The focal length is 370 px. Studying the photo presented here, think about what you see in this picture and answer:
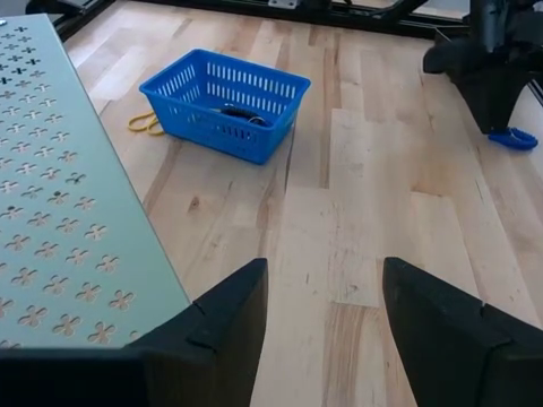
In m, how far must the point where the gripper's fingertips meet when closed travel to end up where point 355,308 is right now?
0.191

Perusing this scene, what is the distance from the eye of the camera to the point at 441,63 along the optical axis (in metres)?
0.412

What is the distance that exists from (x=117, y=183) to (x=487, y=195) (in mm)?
370

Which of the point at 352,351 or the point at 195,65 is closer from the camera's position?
the point at 352,351

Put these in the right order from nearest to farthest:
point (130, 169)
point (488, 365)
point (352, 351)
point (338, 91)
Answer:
point (488, 365), point (352, 351), point (130, 169), point (338, 91)

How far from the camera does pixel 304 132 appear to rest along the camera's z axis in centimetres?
43.5

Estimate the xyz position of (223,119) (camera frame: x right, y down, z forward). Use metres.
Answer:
(-0.046, -0.081, 0.357)

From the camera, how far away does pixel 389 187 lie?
37.8cm

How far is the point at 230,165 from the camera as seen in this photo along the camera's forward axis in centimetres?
38.8

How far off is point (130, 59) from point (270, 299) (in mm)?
422

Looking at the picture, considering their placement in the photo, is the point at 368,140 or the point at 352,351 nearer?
the point at 352,351

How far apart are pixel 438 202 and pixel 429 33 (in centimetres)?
42.7

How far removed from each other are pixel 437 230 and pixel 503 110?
8.22 inches

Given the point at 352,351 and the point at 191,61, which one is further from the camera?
the point at 191,61

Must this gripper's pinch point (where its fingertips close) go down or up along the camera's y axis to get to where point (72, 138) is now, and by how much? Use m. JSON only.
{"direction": "up", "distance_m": 0.049}

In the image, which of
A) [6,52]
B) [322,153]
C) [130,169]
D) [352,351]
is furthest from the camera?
[322,153]

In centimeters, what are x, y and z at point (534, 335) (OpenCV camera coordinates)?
(4.5, 2.3, 6.0)

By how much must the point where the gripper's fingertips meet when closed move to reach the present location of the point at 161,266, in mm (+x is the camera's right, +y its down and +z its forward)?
(-54, 1, 18)

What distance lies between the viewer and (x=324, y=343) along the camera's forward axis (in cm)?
26.2

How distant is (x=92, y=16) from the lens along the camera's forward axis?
2.007 feet

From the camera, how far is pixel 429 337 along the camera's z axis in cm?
7.6

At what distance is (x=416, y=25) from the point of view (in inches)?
25.33

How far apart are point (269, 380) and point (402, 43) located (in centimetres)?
60.0

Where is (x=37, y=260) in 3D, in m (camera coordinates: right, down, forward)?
(-0.077, 0.019, 0.125)

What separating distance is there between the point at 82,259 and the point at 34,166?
0.055m

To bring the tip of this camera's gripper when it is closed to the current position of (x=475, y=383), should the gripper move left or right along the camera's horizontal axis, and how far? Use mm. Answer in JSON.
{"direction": "right", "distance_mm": 18}

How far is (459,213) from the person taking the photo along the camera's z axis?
35.7cm
